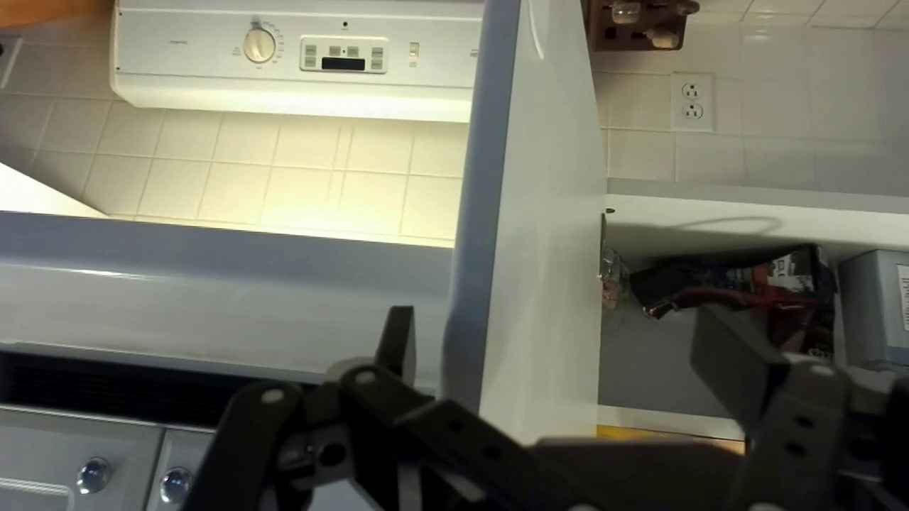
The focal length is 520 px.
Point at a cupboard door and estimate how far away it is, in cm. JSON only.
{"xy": [539, 226], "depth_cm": 22.0}
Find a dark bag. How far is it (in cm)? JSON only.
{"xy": [745, 292], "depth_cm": 65.6}
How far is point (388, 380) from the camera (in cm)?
11.5
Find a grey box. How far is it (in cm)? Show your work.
Pixel: (877, 312)
Edge pixels: (873, 250), (873, 361)
Size in the image = 361 - 250 = 111 px
Physical size: about 13.1 cm
Depth = focal length * physical size / size in the image = 520 * 13.1 / 111 = 61.4 cm
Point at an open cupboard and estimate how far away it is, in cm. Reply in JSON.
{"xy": [816, 221], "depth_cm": 55.6}
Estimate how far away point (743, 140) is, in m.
0.867
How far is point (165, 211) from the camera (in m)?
0.880
